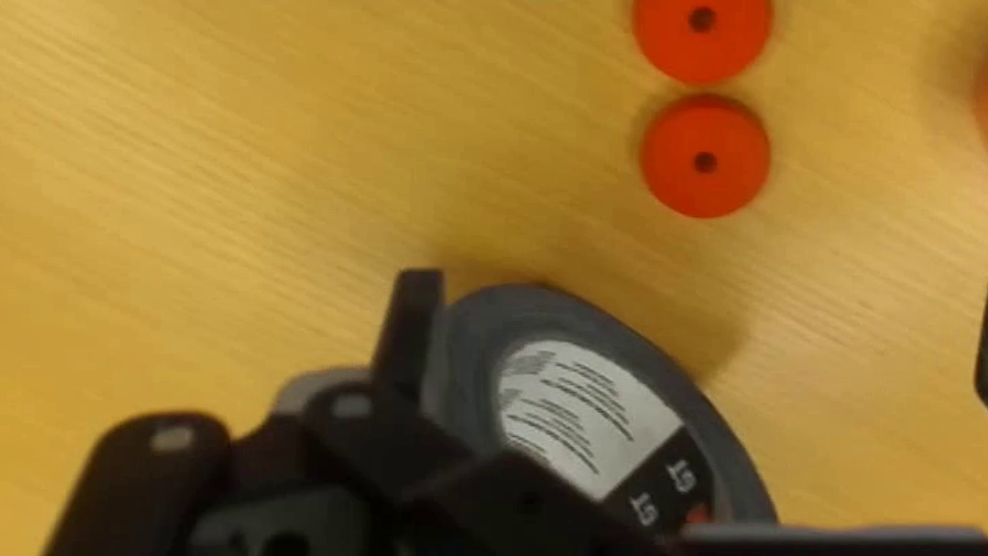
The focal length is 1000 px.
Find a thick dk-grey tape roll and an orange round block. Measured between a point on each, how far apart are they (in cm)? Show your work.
Thick dk-grey tape roll: pixel (551, 385), depth: about 31.1 cm
Orange round block: pixel (703, 150), depth: about 28.6 cm
Offset across the image: about 8.4 cm
Depth offset = 31.1 - 28.6 = 2.5 cm
Total distance = sqrt(offset across the image^2 + depth offset^2) = sqrt(8.4^2 + 2.5^2) = 8.8 cm
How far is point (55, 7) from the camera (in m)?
0.30
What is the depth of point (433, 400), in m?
0.13
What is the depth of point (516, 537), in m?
0.09
